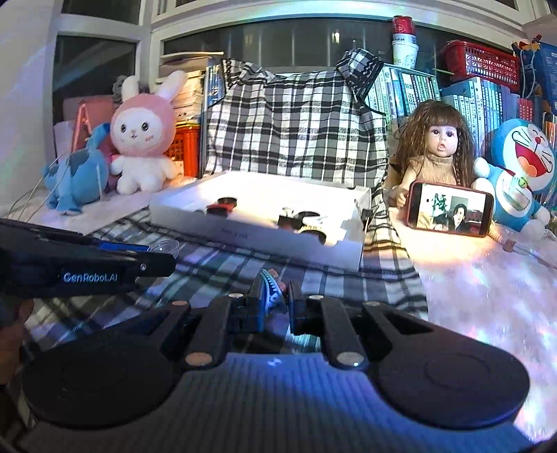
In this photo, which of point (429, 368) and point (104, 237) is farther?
point (104, 237)

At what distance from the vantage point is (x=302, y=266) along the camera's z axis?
0.894ft

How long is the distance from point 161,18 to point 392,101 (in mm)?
873

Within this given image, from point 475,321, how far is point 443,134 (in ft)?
1.10

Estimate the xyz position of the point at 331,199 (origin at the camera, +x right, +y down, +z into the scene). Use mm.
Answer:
(100, -41, 459)

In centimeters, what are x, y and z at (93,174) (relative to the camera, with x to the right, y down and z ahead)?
(-38.8, -10.1, 44.8)

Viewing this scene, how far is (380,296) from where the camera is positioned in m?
0.22

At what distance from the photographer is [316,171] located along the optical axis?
0.49 meters

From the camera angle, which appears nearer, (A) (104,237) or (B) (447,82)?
(A) (104,237)

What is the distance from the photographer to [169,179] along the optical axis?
0.61m

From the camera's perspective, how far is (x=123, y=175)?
0.54m

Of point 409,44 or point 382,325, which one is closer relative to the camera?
point 382,325

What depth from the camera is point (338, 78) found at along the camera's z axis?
47.2 cm

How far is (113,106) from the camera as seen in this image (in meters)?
0.57

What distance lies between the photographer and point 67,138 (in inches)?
21.82

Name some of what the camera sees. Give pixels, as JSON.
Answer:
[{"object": "small shark clip", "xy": [271, 291]}]

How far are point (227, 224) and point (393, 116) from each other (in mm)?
473

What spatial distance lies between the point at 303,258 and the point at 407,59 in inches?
24.31
